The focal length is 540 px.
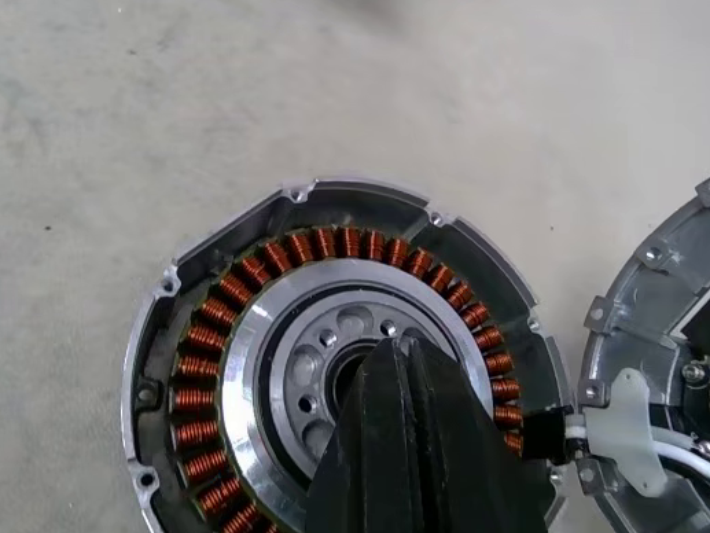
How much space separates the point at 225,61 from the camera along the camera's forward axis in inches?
5.78

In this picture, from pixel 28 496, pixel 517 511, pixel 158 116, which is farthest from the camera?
pixel 158 116

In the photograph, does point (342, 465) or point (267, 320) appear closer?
point (342, 465)

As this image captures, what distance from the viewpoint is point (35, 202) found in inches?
4.43

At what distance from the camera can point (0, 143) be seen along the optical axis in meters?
0.115

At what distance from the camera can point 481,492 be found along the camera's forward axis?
0.062 metres

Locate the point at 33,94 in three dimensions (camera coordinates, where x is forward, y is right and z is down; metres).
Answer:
(0.123, -0.073, -0.039)

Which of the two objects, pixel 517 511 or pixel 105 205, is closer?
pixel 517 511

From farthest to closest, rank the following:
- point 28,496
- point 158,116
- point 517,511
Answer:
point 158,116, point 28,496, point 517,511

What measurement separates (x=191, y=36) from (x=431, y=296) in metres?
0.098

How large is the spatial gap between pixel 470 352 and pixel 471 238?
2.5cm

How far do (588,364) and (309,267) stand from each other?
6.2cm

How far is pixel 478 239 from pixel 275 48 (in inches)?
3.27

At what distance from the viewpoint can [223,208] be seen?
13.1cm

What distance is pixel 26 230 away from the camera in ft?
0.359

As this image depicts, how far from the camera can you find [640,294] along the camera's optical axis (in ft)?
0.361

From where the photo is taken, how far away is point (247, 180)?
0.135 meters

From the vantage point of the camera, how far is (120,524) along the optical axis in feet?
0.316

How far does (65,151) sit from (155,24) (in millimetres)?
47

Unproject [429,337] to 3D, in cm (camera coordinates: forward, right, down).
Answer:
(10.3, 1.4, 1.3)

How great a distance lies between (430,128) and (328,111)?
1.18 inches

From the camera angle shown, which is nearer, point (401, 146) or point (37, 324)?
point (37, 324)

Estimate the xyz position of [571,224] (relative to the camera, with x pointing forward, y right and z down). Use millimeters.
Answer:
(160, 64, -12)
